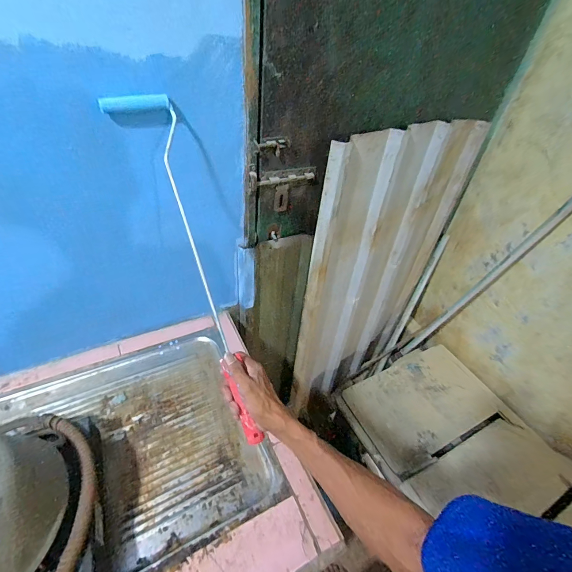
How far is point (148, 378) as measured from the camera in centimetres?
77.6

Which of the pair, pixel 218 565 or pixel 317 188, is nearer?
pixel 218 565

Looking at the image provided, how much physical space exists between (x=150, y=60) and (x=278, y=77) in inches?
9.02

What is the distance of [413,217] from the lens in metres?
1.07

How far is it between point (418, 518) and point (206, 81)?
0.72 meters

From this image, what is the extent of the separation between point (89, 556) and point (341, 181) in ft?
2.62

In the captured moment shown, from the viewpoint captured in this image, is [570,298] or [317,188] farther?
[570,298]

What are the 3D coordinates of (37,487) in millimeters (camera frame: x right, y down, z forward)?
(-361, 293, 464)

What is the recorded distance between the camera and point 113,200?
63.1cm

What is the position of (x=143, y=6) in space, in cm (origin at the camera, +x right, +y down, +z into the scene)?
(-20.8, -40.8, 46.6)

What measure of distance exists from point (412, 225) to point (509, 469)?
853mm

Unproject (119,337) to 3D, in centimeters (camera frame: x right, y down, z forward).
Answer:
(-43.6, 13.5, 83.6)

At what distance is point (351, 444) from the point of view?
1266 millimetres

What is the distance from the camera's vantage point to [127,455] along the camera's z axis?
2.128ft

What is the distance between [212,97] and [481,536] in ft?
2.37

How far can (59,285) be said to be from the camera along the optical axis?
28.17 inches

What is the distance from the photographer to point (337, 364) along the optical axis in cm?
140.4

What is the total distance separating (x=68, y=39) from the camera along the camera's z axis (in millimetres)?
451

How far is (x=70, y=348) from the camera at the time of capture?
31.19 inches

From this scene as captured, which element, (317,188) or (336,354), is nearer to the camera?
(317,188)

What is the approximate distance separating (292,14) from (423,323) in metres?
1.29

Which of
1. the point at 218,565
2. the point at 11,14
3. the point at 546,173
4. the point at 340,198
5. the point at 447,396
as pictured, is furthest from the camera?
the point at 447,396

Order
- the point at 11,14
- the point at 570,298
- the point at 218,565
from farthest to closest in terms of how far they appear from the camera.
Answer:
1. the point at 570,298
2. the point at 218,565
3. the point at 11,14
